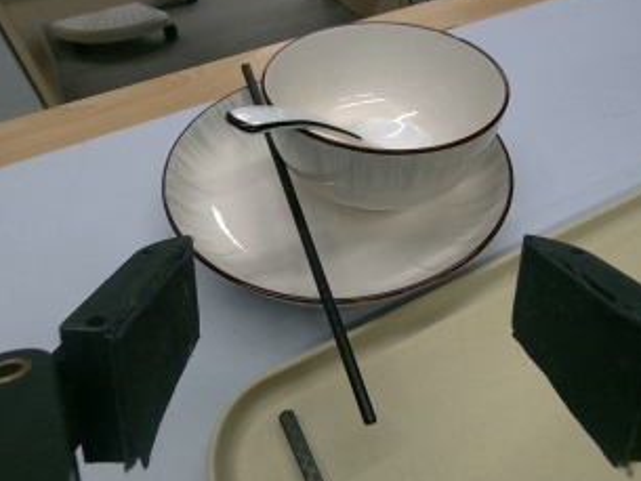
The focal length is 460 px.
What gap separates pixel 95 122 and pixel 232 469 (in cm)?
30.1

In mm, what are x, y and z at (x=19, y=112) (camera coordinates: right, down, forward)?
(-793, -339, 1174)

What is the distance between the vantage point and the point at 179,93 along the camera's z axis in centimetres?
38.1

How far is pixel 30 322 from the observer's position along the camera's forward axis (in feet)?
0.718

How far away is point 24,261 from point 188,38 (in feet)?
5.313

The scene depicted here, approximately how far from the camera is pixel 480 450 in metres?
0.173

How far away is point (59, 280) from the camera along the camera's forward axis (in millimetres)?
235

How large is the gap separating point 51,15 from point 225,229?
3.895 ft

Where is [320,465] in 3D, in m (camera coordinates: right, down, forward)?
(0.000, 0.084, 0.171)

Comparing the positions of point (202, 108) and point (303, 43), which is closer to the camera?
point (303, 43)

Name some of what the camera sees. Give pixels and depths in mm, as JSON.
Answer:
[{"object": "white dark-rimmed bowl", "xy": [389, 120], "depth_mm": 258}]

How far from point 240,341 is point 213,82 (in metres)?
0.264

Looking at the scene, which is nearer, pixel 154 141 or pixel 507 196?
pixel 507 196

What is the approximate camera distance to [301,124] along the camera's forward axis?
0.595 feet

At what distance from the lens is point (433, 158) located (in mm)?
184

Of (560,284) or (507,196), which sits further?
(507,196)

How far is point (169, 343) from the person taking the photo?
0.272ft

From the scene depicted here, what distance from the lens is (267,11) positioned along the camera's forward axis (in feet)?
5.793
